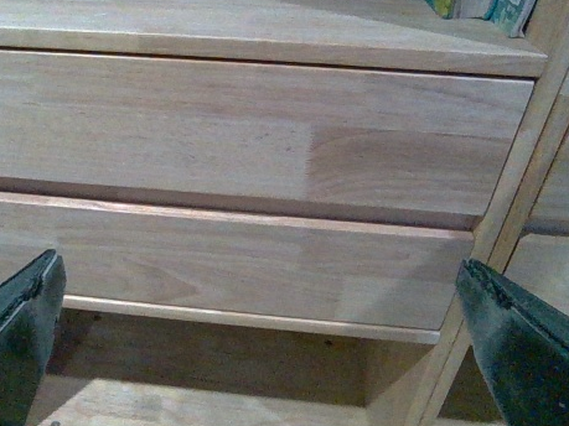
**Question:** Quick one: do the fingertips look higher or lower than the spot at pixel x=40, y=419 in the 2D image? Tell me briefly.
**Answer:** The fingertips are higher in the 2D image.

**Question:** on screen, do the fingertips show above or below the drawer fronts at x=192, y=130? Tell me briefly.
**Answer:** In the image, the fingertips are below the drawer fronts at x=192, y=130.

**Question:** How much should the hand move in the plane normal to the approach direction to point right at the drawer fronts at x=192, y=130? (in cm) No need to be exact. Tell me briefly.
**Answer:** It's 3 cm to the left and 11 cm down.

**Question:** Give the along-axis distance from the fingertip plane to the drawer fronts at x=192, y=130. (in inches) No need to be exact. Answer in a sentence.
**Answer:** For the fingertips to be even with the drawer fronts at x=192, y=130, the arm must advance 12 in.

